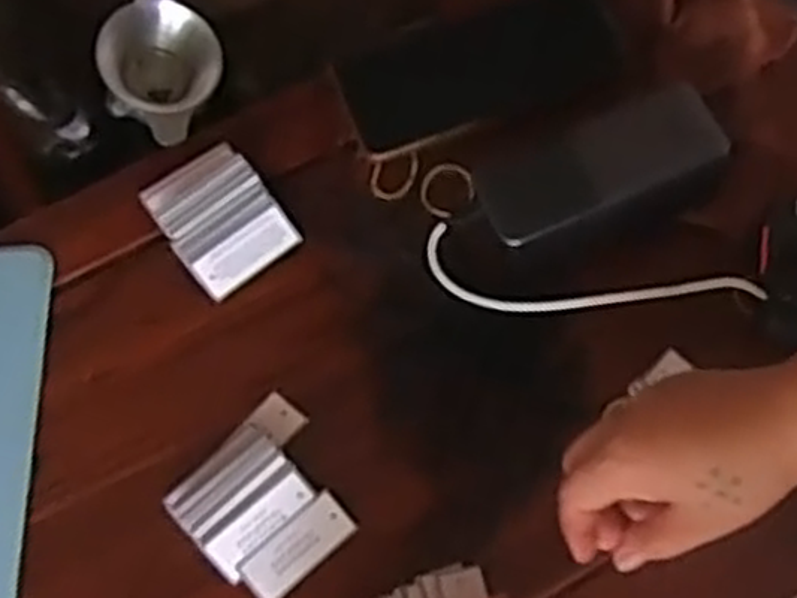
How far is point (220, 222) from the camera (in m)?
0.61
